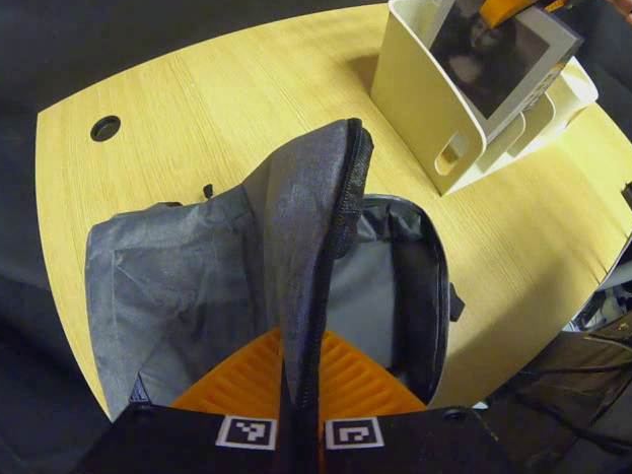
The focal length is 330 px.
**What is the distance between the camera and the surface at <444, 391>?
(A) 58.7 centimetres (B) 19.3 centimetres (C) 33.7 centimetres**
C

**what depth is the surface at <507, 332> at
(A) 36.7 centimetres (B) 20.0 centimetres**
A

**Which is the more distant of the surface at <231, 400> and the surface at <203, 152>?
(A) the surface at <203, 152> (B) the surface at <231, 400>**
A

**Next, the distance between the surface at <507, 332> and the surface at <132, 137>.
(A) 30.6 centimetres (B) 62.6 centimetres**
B

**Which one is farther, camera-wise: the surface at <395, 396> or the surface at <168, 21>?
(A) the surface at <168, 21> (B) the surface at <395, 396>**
A

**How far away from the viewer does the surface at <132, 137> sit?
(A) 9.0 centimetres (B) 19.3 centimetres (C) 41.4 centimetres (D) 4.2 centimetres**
C

